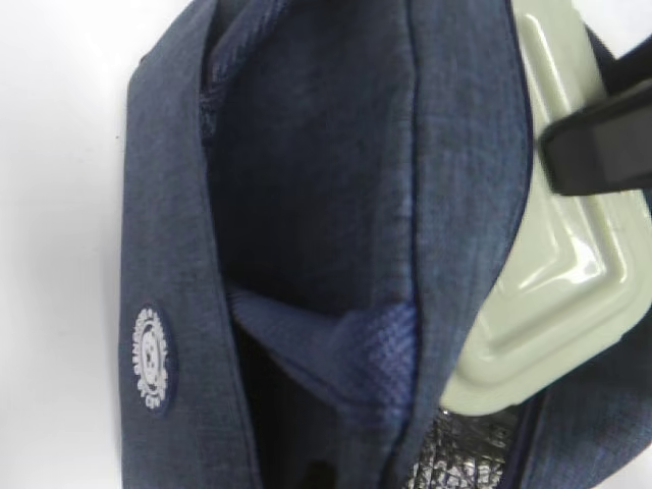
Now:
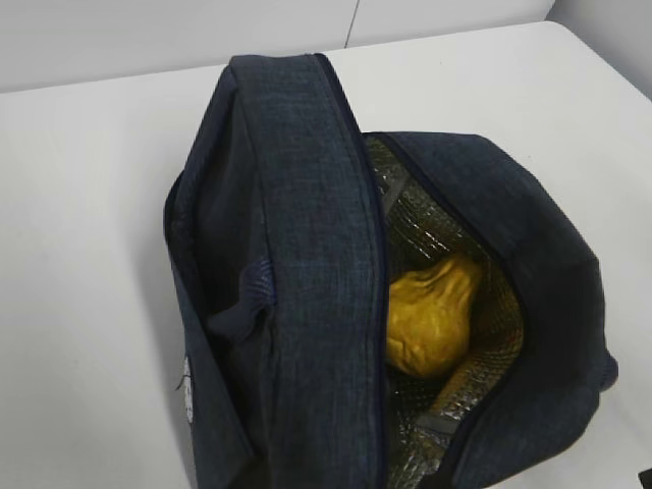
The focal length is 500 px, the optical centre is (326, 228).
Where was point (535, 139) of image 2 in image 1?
out of view
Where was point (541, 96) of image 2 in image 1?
out of view
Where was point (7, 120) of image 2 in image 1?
out of view
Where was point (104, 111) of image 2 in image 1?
out of view
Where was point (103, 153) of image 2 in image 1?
out of view
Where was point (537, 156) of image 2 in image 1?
out of view
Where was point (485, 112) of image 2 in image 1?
out of view
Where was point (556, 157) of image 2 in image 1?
out of view
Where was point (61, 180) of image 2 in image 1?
out of view
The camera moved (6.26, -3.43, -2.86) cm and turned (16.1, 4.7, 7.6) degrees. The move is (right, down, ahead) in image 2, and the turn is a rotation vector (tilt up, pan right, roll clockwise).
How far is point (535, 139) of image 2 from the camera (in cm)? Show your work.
In image 1: out of view, so can't triangulate
Depth ≈ 53.8 cm
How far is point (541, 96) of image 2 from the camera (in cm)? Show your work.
In image 1: out of view, so can't triangulate
Depth ≈ 58.3 cm
